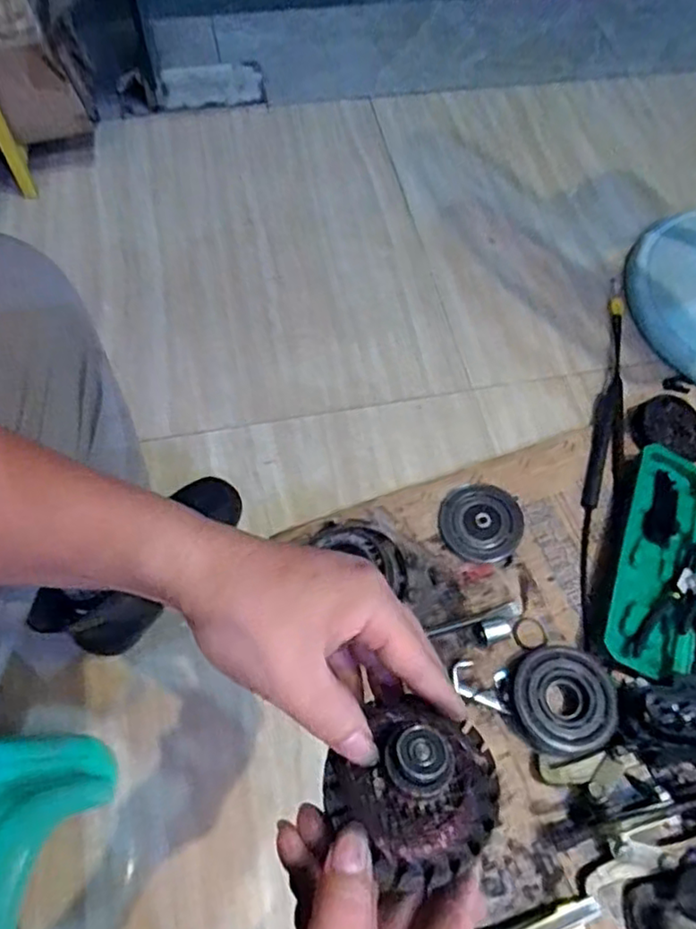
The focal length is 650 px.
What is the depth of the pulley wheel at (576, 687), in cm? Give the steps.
Edges: (563, 646), (563, 759)
Real span ~ 12.5 cm
Span in pixels = 759 - 646 = 113 px
Distance from the camera = focal length * real span / span in pixels = 650 * 12.5 / 113 = 71.9 cm
